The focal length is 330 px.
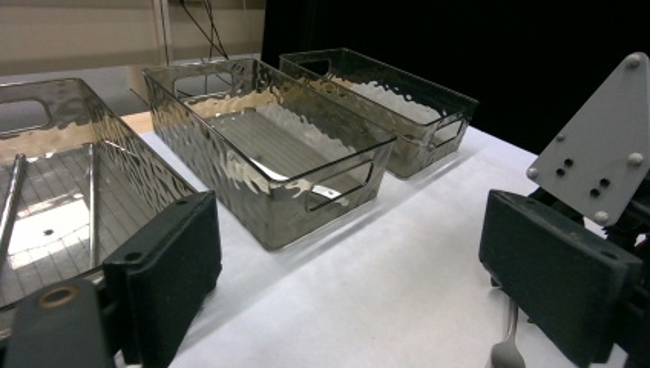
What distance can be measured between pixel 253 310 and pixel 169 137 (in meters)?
0.238

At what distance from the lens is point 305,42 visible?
1307 mm

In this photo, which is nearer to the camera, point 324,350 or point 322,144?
point 324,350

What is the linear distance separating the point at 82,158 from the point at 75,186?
49 mm

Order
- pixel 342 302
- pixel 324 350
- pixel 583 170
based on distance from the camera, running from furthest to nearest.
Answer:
pixel 342 302
pixel 324 350
pixel 583 170

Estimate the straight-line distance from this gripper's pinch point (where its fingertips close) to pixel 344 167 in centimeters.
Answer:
17.9

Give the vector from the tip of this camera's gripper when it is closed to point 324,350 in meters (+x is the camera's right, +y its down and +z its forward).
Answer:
(-0.010, 0.105, 0.112)

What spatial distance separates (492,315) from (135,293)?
0.281 meters

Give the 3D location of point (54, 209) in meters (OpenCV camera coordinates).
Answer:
(-0.236, 0.022, 0.287)

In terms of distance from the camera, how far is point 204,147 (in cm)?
31.4

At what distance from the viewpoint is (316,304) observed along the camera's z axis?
25.3 cm

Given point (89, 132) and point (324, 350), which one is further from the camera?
point (89, 132)

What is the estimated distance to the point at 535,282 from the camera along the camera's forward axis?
7.5 centimetres

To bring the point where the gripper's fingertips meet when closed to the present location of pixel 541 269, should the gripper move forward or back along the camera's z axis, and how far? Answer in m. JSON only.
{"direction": "back", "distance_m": 0.040}

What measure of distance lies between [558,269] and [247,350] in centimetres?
20.0

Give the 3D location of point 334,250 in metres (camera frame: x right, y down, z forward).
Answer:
(0.009, 0.060, 0.301)

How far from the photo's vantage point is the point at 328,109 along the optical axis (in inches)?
15.43

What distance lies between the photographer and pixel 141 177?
29.3 cm

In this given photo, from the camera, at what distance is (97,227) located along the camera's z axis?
0.278 metres

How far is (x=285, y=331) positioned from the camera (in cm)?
23.1

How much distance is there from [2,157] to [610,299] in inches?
17.99

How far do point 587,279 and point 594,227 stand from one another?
1.351ft

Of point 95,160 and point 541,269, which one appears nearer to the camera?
point 541,269

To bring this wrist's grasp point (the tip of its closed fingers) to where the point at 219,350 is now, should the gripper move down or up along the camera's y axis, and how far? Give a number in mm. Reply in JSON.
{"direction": "down", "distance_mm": 100}

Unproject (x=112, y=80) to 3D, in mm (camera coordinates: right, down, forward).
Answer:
(-928, -454, 1441)

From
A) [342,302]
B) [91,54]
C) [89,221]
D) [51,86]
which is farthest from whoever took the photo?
[91,54]

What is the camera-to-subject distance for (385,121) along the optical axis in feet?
1.312
